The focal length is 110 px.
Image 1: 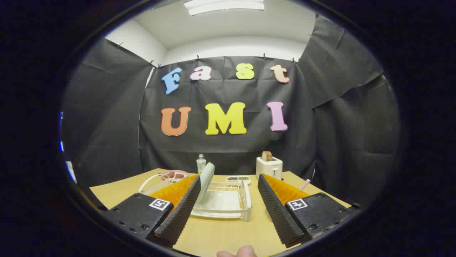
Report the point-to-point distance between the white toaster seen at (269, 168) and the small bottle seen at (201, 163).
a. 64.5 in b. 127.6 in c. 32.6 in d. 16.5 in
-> d. 16.5 in
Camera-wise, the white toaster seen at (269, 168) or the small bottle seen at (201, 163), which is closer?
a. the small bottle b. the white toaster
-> b. the white toaster
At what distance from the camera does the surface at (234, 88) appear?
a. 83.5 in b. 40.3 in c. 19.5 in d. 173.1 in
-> b. 40.3 in
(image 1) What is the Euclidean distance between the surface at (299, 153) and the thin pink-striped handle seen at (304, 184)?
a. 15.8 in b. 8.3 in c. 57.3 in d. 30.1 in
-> d. 30.1 in
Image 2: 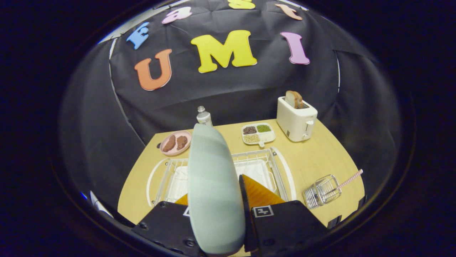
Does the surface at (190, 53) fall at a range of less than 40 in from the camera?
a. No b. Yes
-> b. Yes
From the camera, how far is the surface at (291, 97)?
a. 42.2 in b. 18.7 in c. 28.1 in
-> b. 18.7 in
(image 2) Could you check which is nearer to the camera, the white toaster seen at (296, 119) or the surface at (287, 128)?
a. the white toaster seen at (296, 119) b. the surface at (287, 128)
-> a. the white toaster seen at (296, 119)
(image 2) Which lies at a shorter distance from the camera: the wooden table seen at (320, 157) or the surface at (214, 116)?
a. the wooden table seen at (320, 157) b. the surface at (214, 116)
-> a. the wooden table seen at (320, 157)
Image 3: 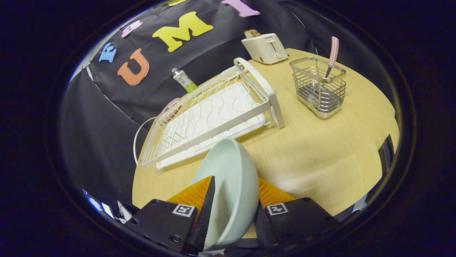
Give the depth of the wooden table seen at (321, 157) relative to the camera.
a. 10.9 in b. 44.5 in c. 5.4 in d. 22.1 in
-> c. 5.4 in
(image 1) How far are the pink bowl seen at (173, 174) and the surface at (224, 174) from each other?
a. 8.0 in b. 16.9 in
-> b. 16.9 in
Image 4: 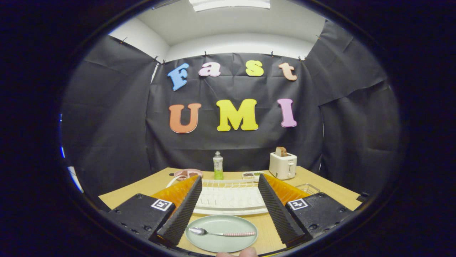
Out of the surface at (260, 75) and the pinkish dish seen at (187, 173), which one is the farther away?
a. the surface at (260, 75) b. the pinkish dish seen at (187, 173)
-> a. the surface at (260, 75)
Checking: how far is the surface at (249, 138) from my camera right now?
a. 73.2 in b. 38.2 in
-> b. 38.2 in
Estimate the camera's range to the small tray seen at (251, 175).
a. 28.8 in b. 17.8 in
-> a. 28.8 in
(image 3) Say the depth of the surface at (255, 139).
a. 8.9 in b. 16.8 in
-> a. 8.9 in
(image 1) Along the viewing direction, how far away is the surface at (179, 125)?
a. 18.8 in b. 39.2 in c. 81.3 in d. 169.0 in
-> b. 39.2 in
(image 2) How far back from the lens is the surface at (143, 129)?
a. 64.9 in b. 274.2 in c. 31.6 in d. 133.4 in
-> c. 31.6 in
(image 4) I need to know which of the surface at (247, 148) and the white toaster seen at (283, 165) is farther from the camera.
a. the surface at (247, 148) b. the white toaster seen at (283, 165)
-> a. the surface at (247, 148)
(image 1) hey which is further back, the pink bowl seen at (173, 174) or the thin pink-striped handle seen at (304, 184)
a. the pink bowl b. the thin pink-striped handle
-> a. the pink bowl
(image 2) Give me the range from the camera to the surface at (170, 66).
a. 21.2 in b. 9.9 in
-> a. 21.2 in
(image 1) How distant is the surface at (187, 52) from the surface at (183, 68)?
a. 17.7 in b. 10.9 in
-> a. 17.7 in
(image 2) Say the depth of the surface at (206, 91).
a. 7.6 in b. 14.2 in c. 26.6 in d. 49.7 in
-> c. 26.6 in
